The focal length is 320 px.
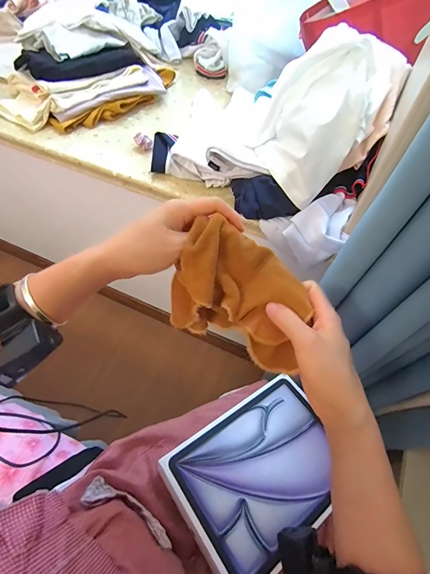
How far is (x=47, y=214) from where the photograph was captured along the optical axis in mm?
1550

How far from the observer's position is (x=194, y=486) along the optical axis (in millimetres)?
440

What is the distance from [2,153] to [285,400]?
54.72 inches

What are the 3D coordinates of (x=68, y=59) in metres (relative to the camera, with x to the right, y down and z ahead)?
(-0.334, -0.517, 0.722)

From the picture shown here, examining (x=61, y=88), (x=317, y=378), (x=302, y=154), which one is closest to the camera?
(x=317, y=378)

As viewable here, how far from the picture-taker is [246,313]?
34.7cm

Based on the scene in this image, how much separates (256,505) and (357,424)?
9.67 inches

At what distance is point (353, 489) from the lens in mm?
268

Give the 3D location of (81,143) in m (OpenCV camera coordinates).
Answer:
(-0.299, -0.321, 0.711)

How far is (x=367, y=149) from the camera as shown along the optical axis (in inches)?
22.05

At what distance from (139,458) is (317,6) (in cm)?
93.1

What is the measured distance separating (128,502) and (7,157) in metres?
1.369

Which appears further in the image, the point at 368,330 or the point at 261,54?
the point at 261,54

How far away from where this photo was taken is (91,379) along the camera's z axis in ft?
3.398

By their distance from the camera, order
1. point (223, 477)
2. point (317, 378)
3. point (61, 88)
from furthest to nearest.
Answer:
point (61, 88) > point (223, 477) > point (317, 378)

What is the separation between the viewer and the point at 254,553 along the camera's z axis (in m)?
0.398

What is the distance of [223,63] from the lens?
2.782 feet

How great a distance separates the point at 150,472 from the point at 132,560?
13.1 cm

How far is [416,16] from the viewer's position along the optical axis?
598mm

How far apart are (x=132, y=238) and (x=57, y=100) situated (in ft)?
1.948

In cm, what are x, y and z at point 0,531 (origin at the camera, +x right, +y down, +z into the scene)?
(-15.3, 17.4, 22.7)

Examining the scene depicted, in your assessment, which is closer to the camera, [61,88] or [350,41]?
[350,41]

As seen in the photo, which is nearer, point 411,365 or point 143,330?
point 411,365
